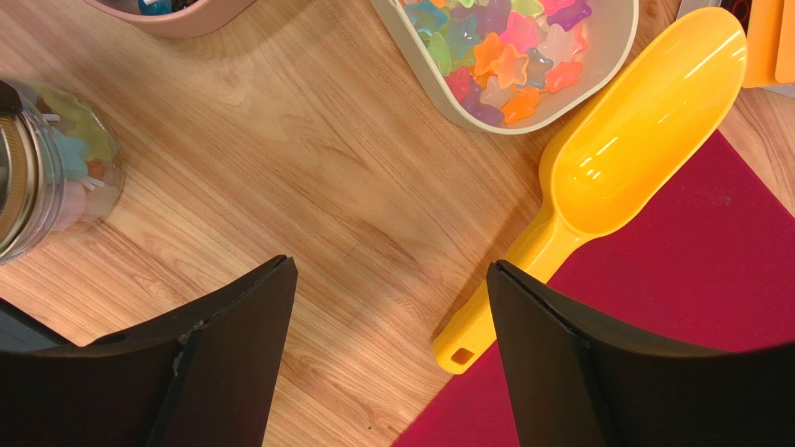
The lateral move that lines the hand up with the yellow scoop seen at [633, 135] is 12.5 cm to the right.
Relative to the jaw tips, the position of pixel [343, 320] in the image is lower.
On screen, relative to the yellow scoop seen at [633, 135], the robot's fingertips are lower.
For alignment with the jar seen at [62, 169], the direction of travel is left.
